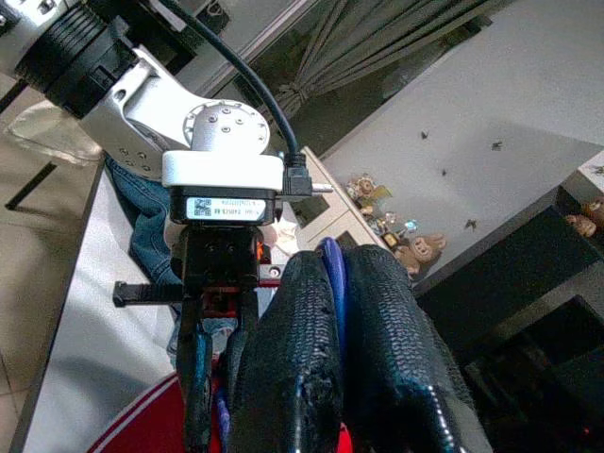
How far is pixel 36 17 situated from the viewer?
19.8 cm

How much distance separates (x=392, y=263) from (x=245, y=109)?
17.3cm

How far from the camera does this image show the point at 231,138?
21.4 cm

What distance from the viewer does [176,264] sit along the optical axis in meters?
0.243

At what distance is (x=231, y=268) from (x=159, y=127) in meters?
0.096

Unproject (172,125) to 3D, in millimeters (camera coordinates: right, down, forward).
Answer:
(-78, -58, 228)

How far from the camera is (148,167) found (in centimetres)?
25.2

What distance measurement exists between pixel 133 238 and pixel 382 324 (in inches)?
17.71

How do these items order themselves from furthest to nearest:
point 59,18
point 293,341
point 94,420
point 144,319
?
point 144,319, point 94,420, point 59,18, point 293,341

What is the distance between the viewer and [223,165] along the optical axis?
17.3 cm

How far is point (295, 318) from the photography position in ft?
0.202

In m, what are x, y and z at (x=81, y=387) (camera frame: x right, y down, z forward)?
(-0.167, 0.124, 0.287)

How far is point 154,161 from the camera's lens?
0.245 metres

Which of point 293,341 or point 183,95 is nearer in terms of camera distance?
point 293,341

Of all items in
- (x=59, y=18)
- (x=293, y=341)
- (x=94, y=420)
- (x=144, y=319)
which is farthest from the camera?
(x=144, y=319)

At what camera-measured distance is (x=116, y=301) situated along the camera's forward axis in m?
0.219

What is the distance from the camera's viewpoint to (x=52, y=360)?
0.284 metres

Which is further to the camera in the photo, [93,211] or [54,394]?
[93,211]

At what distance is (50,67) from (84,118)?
0.031 meters

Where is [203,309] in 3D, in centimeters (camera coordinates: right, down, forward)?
(-5.4, 4.7, 21.0)

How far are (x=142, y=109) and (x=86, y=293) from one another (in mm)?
212

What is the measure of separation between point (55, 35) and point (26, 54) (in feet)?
0.061

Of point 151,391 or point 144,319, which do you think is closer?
point 151,391
